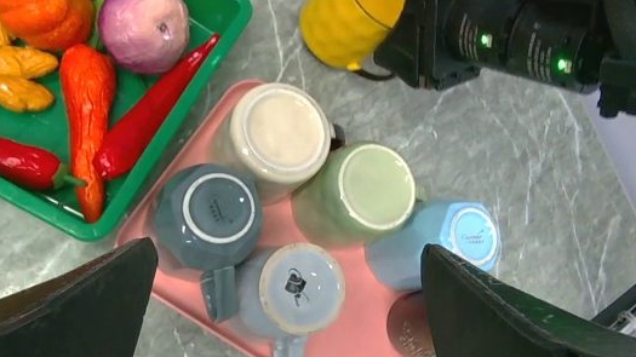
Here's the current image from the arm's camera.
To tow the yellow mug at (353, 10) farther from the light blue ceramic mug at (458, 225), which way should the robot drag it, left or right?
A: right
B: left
B
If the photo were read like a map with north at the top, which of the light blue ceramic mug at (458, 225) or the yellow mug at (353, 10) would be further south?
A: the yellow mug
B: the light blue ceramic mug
B
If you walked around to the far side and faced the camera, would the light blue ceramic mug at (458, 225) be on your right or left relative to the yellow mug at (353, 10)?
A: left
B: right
A
